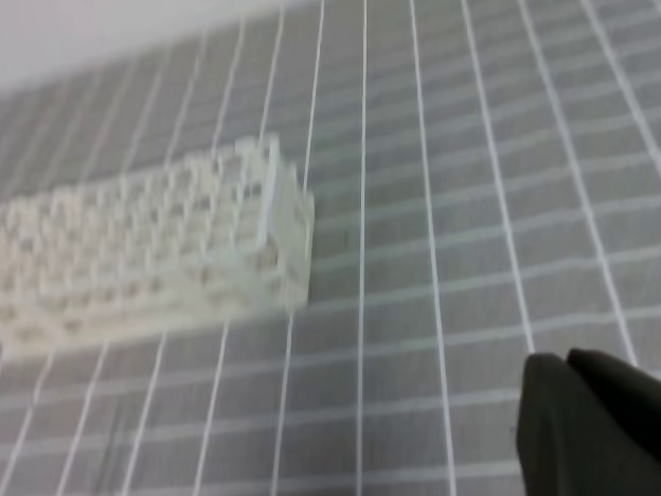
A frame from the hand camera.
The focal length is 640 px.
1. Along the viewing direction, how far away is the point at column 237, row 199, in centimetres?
The point at column 237, row 199 sits about 39 cm away.
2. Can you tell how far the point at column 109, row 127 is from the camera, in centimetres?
It's roughly 64 cm from the lens.
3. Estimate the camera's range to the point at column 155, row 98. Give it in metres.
It's roughly 0.65 m from the lens.
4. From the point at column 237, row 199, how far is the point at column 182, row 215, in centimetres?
Roughly 4 cm.
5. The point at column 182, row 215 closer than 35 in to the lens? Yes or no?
yes
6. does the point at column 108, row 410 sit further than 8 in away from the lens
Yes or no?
yes
